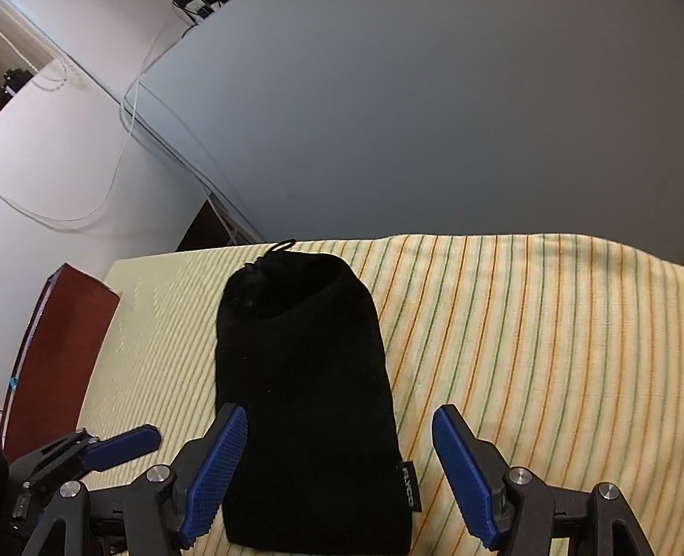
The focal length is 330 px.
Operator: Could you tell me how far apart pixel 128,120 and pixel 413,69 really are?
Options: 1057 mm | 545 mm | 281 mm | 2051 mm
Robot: 545 mm
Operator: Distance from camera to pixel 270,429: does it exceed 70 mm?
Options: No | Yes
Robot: Yes
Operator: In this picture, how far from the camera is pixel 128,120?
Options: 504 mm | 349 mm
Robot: 504 mm
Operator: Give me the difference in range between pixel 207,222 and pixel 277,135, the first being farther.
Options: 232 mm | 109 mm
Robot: 232 mm
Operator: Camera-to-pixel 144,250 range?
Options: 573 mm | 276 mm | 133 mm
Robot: 573 mm
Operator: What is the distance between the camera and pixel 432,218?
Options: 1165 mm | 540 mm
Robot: 540 mm
